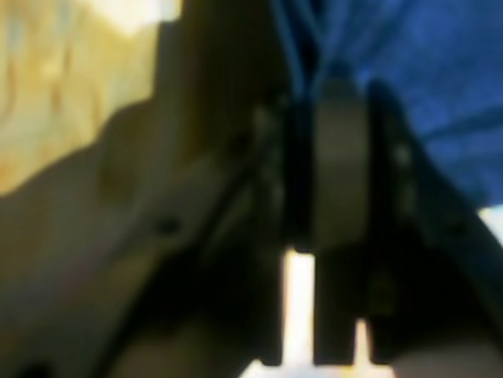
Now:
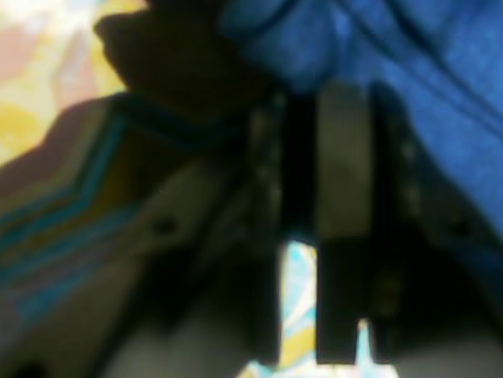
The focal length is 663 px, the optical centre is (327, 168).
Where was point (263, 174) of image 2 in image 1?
on the gripper
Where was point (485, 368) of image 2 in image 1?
on the gripper
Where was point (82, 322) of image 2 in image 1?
on the gripper
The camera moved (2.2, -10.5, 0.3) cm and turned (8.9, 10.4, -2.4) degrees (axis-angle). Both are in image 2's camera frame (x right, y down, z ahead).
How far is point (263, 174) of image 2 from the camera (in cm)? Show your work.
In image 1: it moves with the camera, so can't triangulate
Estimated depth ≈ 9.7 cm
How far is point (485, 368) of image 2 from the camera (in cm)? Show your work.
In image 1: it moves with the camera, so can't triangulate
Estimated depth ≈ 7.2 cm
